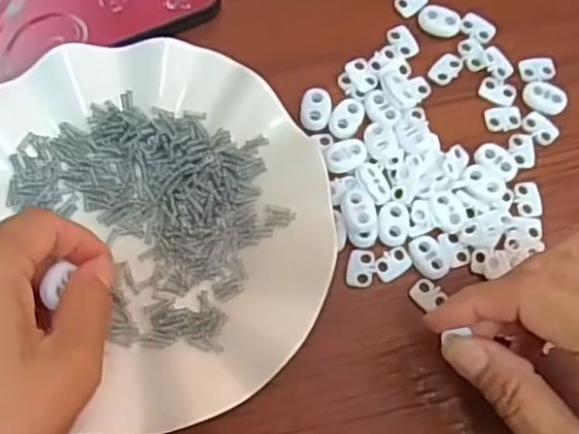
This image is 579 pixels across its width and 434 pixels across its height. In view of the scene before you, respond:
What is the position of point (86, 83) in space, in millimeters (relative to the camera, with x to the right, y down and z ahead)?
(-100, -65, 334)

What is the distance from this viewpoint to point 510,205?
34.5cm

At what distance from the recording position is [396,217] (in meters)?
0.34

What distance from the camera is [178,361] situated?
0.952 ft

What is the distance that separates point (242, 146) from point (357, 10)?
0.363ft

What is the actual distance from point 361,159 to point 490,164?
0.214 feet

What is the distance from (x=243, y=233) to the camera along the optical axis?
1.051 ft

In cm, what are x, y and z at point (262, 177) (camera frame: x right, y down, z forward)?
(-1.4, -1.8, 32.6)

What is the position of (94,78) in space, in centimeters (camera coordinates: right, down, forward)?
(-9.7, -6.7, 33.4)

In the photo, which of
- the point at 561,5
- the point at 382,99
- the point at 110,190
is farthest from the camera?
the point at 561,5

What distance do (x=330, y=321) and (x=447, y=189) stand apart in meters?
0.09

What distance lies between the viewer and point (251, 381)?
0.28 m

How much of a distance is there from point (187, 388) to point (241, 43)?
189 mm

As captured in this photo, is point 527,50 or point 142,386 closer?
point 142,386

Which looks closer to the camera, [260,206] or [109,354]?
[109,354]

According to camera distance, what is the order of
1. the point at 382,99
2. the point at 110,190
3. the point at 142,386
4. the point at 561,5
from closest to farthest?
the point at 142,386, the point at 110,190, the point at 382,99, the point at 561,5

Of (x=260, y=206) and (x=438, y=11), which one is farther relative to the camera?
(x=438, y=11)

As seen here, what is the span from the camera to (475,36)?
38.2 centimetres

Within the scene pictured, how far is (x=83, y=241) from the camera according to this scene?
0.890ft

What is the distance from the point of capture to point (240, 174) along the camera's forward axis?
32.6cm

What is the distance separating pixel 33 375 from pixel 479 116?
0.26m

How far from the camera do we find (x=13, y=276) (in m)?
0.22

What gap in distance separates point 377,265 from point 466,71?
121mm
